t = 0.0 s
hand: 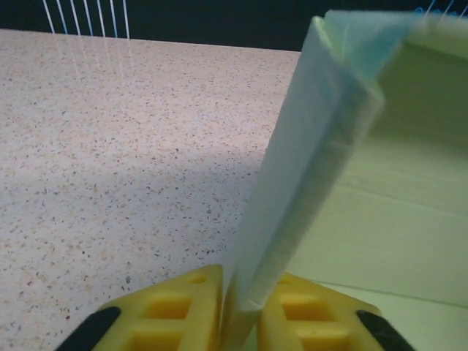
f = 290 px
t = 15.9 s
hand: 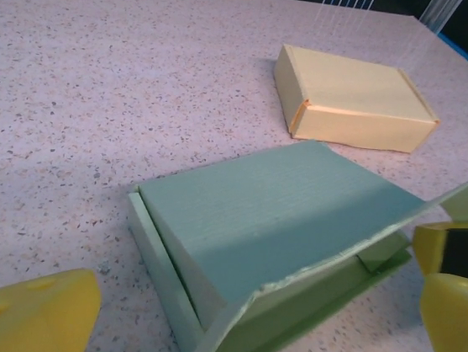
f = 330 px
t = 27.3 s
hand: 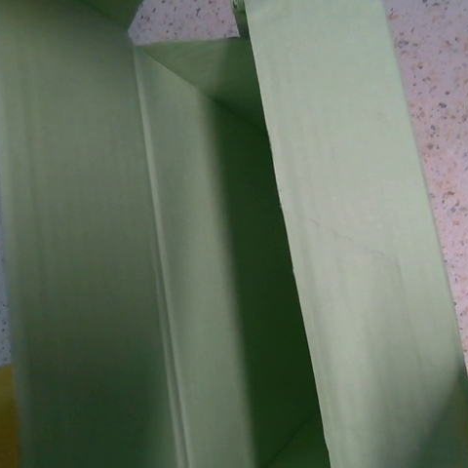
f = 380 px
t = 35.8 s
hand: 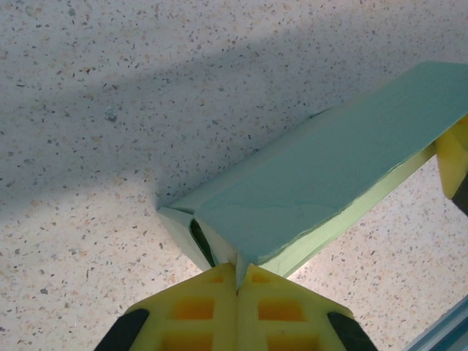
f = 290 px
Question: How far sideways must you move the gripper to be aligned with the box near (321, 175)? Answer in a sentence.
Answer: The lateral move that lines the hand up with the box near (321, 175) is 1.2 inches right.

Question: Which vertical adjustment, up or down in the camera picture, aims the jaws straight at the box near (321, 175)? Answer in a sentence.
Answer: In image space, the end effector points at the box near (321, 175) after moving up.

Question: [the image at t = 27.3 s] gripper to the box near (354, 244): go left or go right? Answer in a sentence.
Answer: Compared with the jaws, the box near (354, 244) is off to the right.

